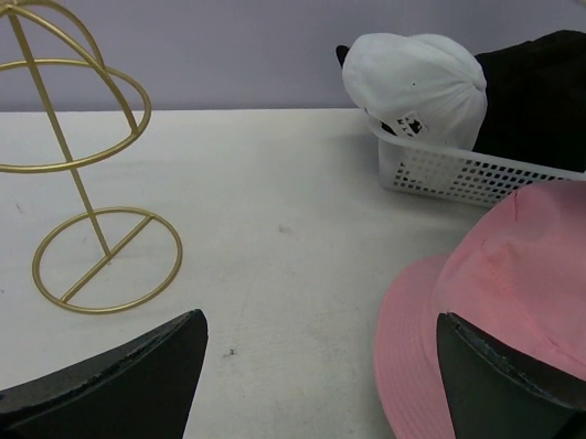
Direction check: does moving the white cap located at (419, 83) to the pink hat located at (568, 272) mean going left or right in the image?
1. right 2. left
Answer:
1
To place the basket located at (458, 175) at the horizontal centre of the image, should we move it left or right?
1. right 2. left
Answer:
2
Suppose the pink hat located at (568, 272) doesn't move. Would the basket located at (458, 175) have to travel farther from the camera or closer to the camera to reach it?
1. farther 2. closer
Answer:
2
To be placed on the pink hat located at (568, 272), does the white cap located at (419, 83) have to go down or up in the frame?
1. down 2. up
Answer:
1
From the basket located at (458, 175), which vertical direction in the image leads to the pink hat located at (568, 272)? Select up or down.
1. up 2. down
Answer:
2
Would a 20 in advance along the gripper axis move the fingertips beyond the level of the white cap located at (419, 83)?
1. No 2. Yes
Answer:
2
